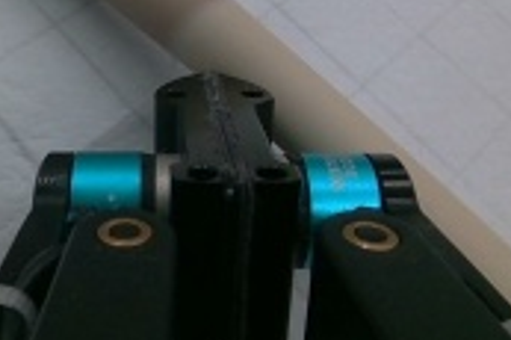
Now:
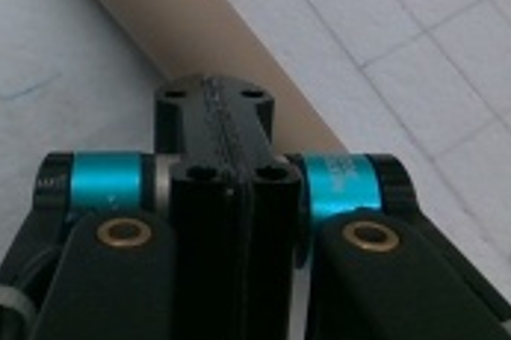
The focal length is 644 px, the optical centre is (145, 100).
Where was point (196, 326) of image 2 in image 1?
on the gripper
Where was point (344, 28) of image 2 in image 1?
out of view
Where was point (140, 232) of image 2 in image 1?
on the gripper
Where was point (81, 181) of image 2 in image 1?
on the gripper
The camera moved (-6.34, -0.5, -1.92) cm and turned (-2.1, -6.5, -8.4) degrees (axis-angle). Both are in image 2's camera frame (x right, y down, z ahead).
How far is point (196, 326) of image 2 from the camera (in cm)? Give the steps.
Same point in image 1: it moves with the camera, so can't triangulate
Depth ≈ 7.5 cm
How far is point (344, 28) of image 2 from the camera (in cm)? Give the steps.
Same point in image 1: out of view, so can't triangulate
Depth ≈ 14.2 cm
